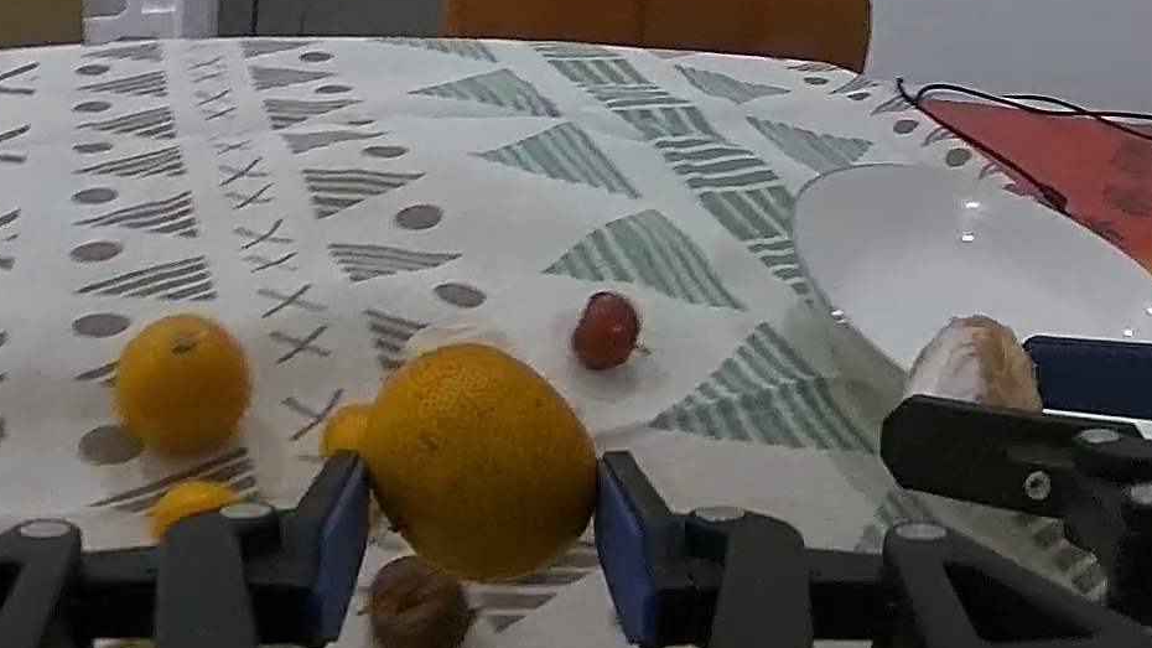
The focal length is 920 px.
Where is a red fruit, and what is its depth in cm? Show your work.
Location: (606, 328)
Opposite edges: (588, 370), (625, 296)
Span in pixels = sqrt((625 - 588)^2 + (370 - 296)^2) = 83 px
Real span ≈ 2.7 cm
Distance = focal length * real span / span in pixels = 920 * 2.7 / 83 = 29.9 cm
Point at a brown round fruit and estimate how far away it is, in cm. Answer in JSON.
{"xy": [418, 611], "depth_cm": 19.4}
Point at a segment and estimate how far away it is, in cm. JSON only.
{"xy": [969, 357], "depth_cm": 17.9}
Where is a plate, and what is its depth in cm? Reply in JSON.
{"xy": [932, 233], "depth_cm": 38.8}
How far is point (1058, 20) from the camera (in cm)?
94.2
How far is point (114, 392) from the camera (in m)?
0.238
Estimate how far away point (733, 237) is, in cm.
39.3
